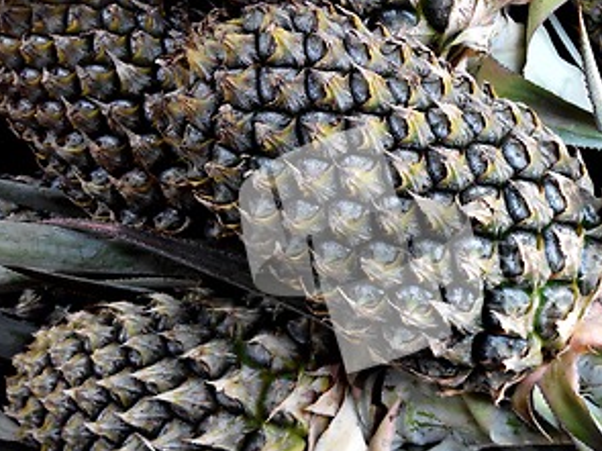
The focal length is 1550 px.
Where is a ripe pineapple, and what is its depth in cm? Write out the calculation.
Pixel: (403, 180)
Edges: (186, 41), (574, 319)
Apparent size = sqrt((574 - 186)**2 + (319 - 41)**2) = 477 px
Physical size ~ 19.2 cm
Depth = focal length * physical size / apparent size = 1550 * 19.2 / 477 = 62.4 cm
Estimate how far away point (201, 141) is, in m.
0.625
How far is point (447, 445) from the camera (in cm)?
69.4
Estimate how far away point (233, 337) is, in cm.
67.4
